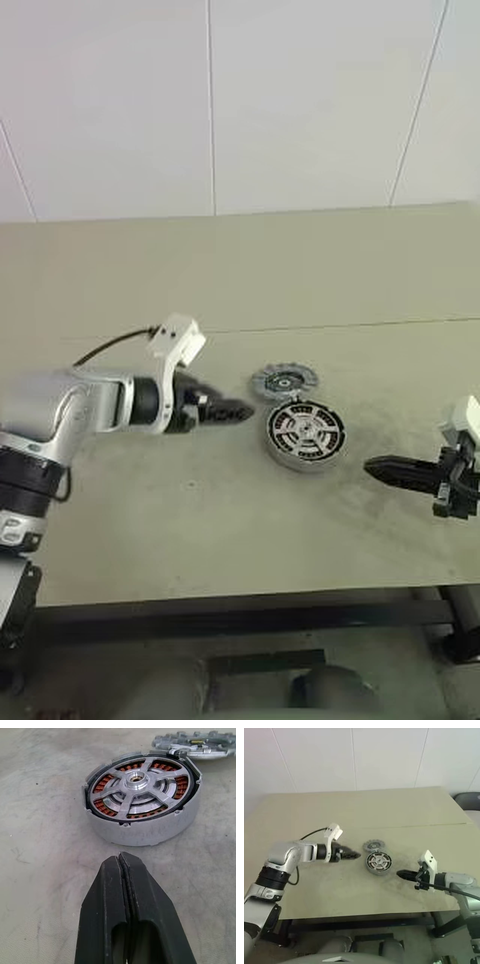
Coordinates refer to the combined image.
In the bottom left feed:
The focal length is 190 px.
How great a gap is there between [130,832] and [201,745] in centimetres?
12.8

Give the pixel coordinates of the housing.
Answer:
[142,828]

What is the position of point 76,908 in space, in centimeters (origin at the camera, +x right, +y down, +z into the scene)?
(-3.0, 4.5, 13.7)

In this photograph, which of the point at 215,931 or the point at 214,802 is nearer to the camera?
the point at 215,931

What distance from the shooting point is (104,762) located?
247mm

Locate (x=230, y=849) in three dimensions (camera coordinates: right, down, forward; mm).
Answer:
(78, 2, 142)

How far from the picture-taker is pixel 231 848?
142 millimetres

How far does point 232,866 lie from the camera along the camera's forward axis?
5.28 inches

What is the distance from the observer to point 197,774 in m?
0.16

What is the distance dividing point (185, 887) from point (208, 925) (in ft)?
0.08

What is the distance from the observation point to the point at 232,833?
0.15 meters

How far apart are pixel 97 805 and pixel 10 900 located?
0.349 feet

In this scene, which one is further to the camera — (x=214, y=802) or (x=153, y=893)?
(x=214, y=802)

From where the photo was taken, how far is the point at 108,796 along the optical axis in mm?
162

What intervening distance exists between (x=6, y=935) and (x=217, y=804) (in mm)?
196

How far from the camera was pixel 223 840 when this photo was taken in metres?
0.15

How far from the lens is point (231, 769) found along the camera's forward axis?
0.620ft

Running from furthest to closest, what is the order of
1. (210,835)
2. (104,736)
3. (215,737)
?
(104,736) > (215,737) > (210,835)
